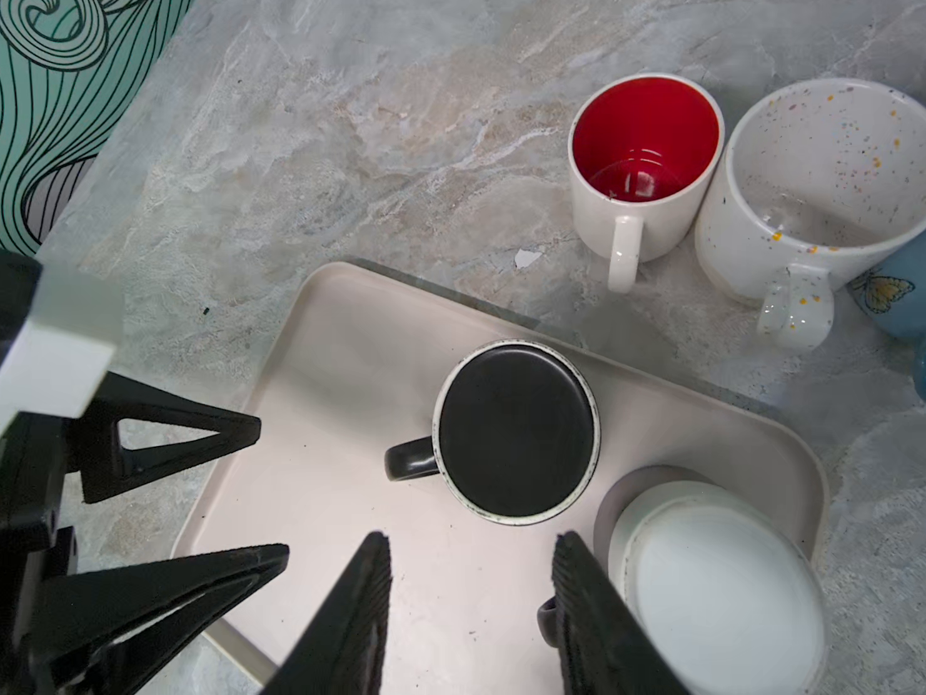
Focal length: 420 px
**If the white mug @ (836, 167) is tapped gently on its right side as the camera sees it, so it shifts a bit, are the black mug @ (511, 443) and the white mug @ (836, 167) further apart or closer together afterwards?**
closer together

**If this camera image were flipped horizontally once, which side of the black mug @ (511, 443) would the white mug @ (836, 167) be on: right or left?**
left

